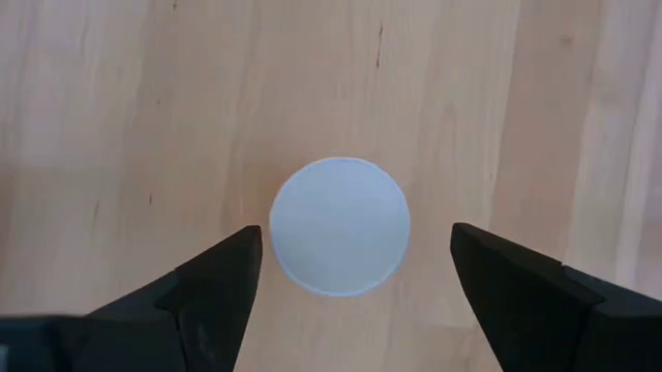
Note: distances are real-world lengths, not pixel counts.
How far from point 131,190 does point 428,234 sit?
15.2cm

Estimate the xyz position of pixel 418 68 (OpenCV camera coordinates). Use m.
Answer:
(0.046, -0.060, 0.176)

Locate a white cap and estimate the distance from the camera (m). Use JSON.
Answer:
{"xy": [339, 224], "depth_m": 0.107}

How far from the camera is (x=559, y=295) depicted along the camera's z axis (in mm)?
67

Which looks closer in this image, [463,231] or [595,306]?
[595,306]

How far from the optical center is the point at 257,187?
0.17 m

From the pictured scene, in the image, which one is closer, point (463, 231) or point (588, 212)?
point (463, 231)

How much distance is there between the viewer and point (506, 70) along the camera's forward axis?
181mm

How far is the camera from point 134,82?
0.16m

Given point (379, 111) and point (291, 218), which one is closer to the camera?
point (291, 218)

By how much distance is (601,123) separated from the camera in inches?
7.36

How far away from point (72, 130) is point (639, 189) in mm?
303

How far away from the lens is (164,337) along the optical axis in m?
0.06

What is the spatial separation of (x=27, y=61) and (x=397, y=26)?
18.1 cm

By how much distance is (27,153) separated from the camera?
0.16m

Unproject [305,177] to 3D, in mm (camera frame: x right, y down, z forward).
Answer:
(-8, -2, 107)

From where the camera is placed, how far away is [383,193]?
0.11 metres

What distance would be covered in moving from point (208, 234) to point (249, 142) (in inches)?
1.98
